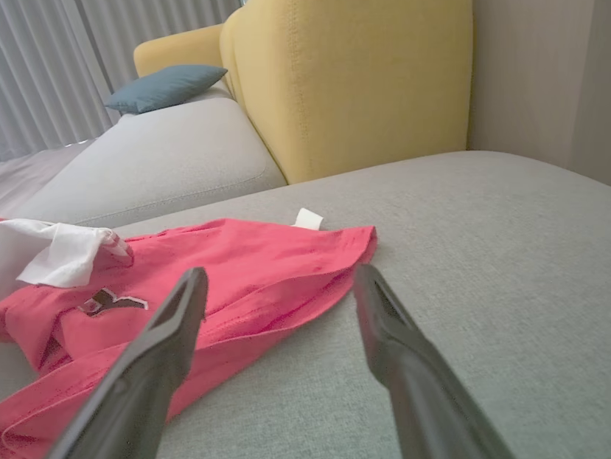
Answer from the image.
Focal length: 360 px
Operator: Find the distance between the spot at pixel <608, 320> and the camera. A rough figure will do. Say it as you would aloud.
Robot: Twenty-two centimetres.
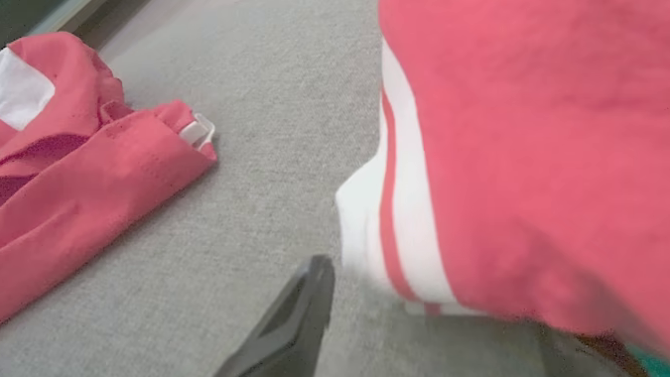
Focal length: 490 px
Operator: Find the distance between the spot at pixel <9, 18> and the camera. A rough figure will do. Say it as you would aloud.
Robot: One hundred ninety-seven centimetres.
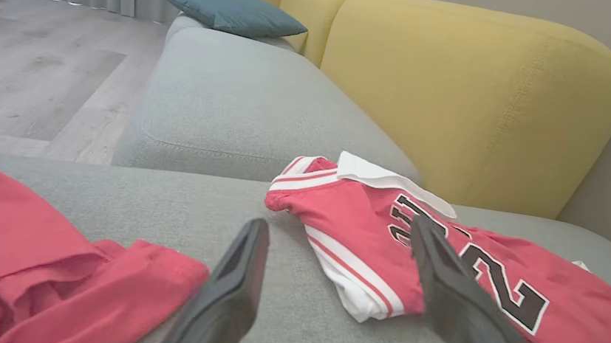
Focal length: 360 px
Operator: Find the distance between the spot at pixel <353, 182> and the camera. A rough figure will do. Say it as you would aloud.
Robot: Thirty-five centimetres.
